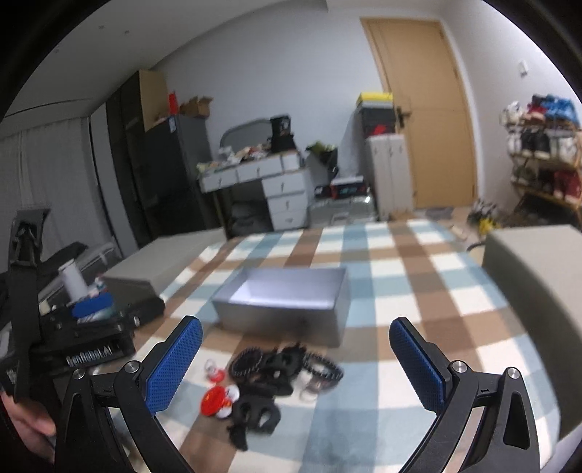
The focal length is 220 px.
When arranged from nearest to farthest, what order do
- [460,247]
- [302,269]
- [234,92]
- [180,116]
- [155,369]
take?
[155,369] → [302,269] → [460,247] → [180,116] → [234,92]

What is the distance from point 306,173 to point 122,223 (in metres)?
2.537

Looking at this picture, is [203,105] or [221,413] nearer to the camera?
[221,413]

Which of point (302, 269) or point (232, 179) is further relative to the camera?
point (232, 179)

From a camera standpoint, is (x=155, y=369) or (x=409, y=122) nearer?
(x=155, y=369)

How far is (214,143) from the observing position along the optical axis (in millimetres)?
2143

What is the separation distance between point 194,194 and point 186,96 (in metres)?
1.354

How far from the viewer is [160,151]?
1.789 m

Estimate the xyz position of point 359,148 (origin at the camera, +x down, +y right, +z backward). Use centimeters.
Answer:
(-99.3, 58.8, -191.0)

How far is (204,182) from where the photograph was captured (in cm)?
188.1

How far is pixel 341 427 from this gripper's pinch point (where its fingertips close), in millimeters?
140

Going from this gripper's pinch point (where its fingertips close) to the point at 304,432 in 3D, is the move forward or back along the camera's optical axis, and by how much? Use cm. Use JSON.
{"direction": "forward", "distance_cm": 3.6}

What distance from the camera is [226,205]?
2267 millimetres

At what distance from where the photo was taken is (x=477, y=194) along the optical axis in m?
1.743

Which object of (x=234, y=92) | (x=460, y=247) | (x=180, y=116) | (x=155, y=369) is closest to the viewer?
(x=155, y=369)

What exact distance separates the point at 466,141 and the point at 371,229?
81.28 inches

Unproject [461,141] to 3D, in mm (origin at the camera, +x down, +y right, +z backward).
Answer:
(-1120, 1647, -1592)

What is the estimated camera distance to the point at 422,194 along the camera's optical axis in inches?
77.07

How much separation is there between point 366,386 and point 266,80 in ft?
8.068

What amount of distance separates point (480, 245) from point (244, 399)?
93.0cm

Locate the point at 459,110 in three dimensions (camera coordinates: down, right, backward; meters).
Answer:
(-1.424, 1.614, -1.447)

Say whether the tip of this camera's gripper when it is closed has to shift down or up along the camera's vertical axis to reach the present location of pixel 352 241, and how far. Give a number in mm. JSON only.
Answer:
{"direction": "up", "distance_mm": 65}

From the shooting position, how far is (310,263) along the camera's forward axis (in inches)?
19.48

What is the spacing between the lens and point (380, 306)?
0.316 meters

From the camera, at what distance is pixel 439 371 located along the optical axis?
0.061 meters

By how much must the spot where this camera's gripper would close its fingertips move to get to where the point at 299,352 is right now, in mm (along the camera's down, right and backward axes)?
(84, 2, -125)

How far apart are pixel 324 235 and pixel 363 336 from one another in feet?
1.325
